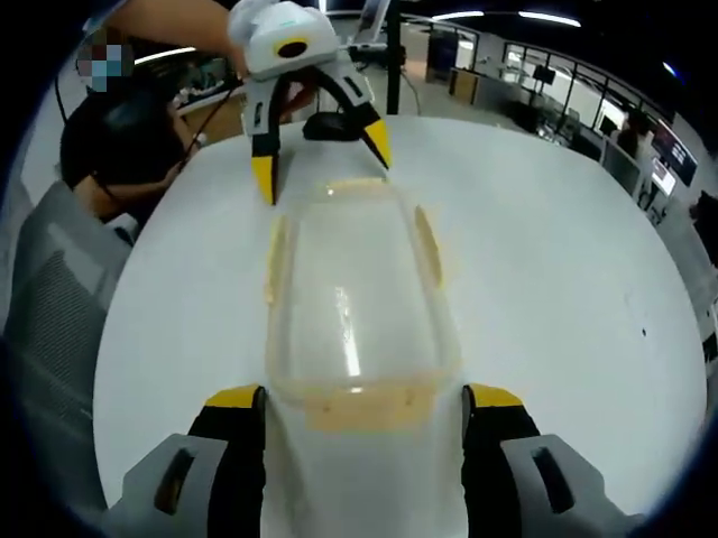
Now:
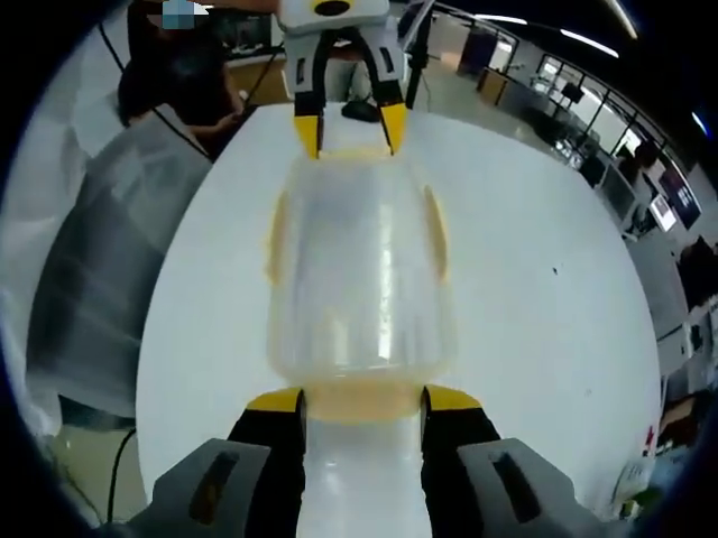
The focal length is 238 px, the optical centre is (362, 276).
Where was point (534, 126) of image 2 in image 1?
[513, 117]
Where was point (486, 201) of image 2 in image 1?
[555, 248]
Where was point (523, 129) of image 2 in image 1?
[502, 123]
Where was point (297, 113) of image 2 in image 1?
moved
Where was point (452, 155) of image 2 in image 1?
[482, 172]
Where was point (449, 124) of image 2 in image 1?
[454, 128]
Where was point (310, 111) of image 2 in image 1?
moved
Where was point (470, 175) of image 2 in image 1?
[519, 204]
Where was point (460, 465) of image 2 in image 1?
on the gripper
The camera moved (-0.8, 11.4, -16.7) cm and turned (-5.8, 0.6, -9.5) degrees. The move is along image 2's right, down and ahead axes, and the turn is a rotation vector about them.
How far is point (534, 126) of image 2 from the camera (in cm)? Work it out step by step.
Match in image 1: (513, 117)
Lens distortion: too large to triangulate
Depth ≈ 299.3 cm
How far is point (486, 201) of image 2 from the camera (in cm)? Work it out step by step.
Match in image 1: (555, 248)
Lens distortion: too large to triangulate
Depth ≈ 35.3 cm
